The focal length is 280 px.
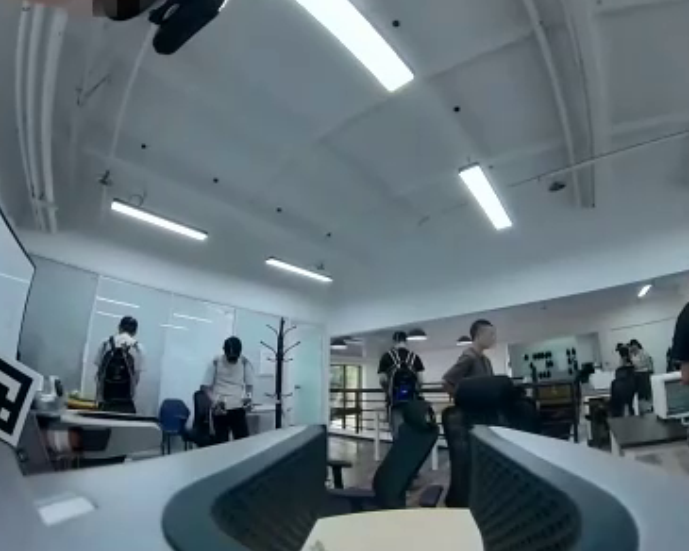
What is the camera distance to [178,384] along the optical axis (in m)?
3.946

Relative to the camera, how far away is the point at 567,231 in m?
3.327

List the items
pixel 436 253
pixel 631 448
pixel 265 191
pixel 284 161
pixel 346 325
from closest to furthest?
pixel 631 448 → pixel 284 161 → pixel 265 191 → pixel 436 253 → pixel 346 325

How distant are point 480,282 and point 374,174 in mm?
2310

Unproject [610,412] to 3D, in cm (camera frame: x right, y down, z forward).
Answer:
(326.1, 173.1, 239.0)

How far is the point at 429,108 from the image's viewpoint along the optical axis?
8.352 feet

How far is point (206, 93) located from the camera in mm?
2550

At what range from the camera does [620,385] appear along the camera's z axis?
2249mm

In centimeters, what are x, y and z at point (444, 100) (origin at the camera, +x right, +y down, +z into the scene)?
(91.7, -172.4, 242.9)

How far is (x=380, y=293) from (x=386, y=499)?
172.38 inches

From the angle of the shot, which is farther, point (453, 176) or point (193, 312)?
point (193, 312)

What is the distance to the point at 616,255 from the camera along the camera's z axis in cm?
274.7

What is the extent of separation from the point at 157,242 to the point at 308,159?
8.970 feet

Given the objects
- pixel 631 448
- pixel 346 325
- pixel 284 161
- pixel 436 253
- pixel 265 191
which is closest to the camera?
pixel 631 448

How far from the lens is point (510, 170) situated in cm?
311.6

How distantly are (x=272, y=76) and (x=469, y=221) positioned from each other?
346.0 cm

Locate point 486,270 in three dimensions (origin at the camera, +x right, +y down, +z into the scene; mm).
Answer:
(2206, -88, 4105)

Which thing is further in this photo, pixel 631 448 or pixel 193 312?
pixel 193 312

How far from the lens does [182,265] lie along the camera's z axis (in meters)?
4.403

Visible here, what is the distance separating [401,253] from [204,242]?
3501 millimetres

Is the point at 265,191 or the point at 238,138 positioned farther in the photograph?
the point at 265,191

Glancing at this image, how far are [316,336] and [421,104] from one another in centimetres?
468.1

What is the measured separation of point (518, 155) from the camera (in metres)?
2.858
